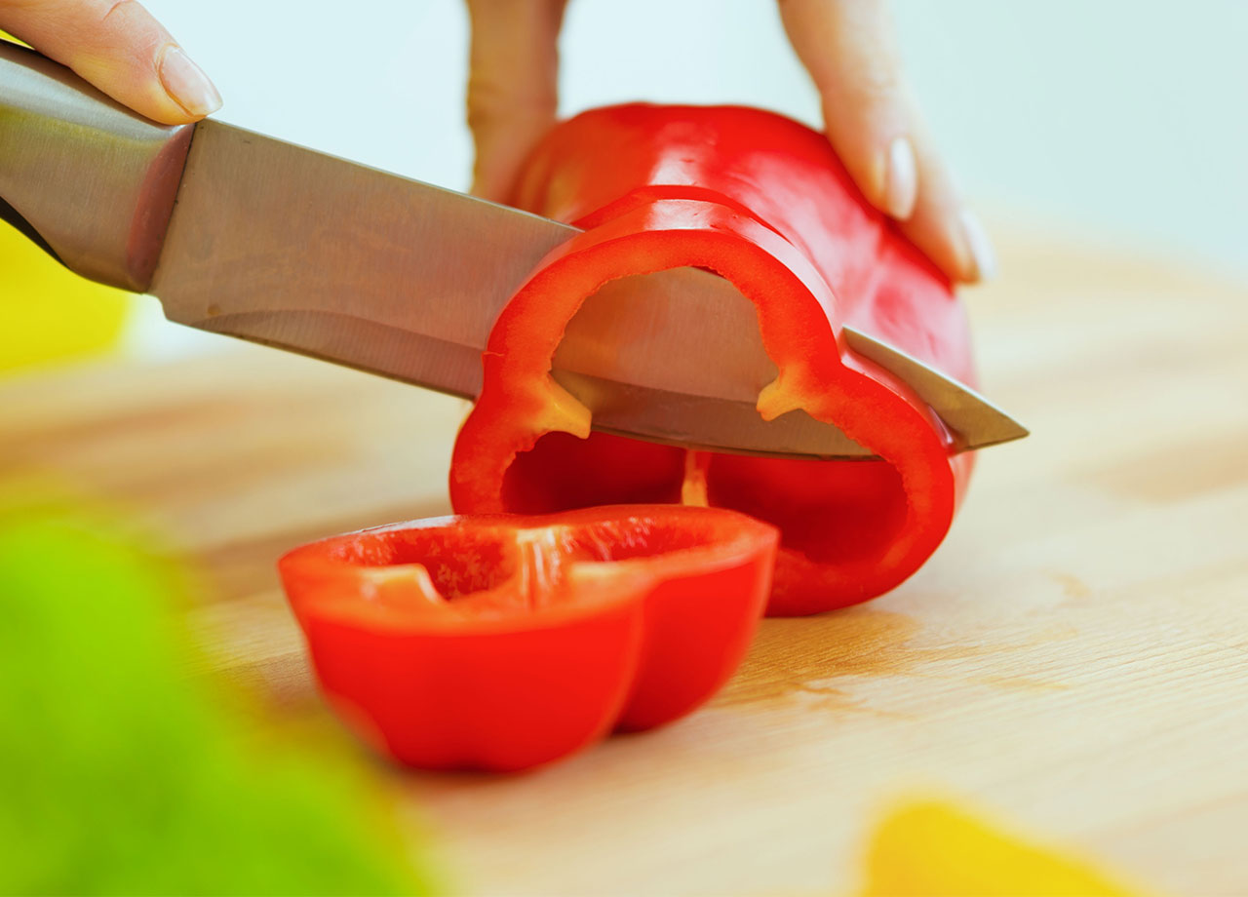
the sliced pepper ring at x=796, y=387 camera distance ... 0.333m
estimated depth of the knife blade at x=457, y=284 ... 0.353m
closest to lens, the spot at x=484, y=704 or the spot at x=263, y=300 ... the spot at x=484, y=704
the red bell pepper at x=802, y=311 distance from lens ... 0.327m
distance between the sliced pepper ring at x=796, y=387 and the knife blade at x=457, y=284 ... 0.059m
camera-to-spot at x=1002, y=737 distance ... 0.323m
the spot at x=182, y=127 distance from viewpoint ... 0.345m
